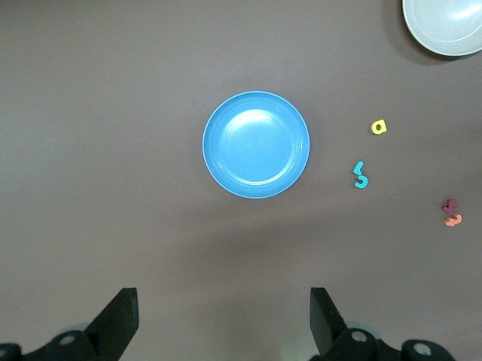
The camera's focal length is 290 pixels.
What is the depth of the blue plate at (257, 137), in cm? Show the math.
Actual size ≈ 19.7 cm
Opposite edges: (256, 91), (256, 198)
Apparent size = 198 - 91 = 107 px
Distance from the camera = focal length × actual size / apparent size = 290 × 19.7 / 107 = 53.4 cm
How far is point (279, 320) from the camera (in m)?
0.629
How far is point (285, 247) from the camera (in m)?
0.598
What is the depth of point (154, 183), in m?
0.580
